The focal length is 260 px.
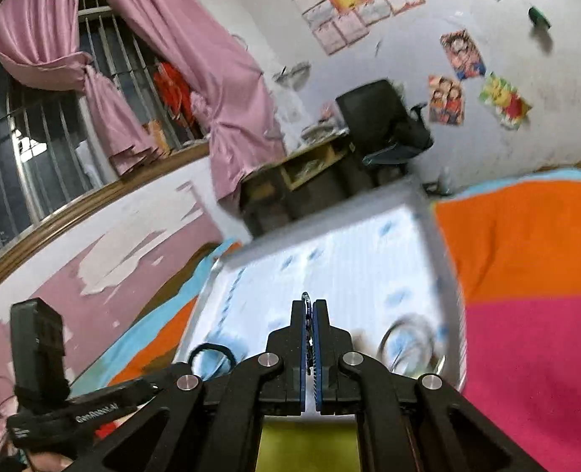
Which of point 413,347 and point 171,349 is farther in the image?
point 171,349

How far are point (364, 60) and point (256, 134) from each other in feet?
3.461

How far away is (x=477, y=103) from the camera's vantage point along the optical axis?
1.276 meters

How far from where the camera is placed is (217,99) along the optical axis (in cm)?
136.7

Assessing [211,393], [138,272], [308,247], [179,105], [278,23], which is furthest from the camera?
[278,23]

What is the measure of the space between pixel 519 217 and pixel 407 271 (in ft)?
0.461

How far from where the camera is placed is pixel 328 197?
2.056 metres

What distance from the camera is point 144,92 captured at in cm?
109.6

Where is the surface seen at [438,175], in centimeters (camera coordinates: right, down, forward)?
(113.6, -47.2, 171.9)

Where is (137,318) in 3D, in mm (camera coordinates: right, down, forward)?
(-618, 325, 868)

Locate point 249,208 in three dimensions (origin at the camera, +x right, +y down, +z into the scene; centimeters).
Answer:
(-21.1, -14.4, 132.4)

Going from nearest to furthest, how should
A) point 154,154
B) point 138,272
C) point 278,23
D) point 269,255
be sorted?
point 269,255
point 138,272
point 154,154
point 278,23

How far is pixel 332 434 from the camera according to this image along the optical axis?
0.546 ft

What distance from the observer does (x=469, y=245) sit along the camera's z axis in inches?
8.39

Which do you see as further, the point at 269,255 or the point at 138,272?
the point at 138,272

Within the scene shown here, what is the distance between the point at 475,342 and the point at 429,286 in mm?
68

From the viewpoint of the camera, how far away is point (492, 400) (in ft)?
0.345

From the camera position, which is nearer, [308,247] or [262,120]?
[308,247]

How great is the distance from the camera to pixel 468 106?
1.325 meters

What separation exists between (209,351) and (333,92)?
6.929 feet

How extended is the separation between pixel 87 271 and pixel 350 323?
1.019 m

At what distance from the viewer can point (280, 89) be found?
1895 millimetres

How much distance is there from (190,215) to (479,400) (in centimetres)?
124.4
